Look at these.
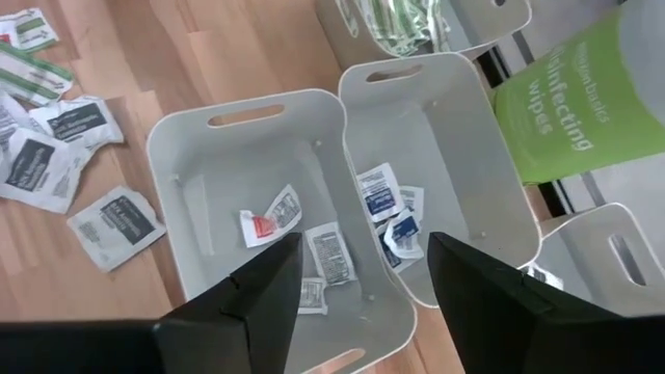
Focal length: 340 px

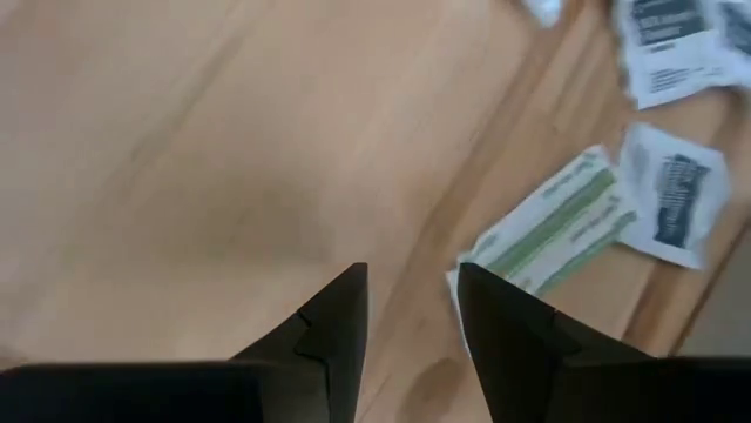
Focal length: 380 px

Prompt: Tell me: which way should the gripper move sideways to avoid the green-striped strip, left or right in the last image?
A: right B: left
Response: B

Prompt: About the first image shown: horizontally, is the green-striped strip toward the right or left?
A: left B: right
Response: A

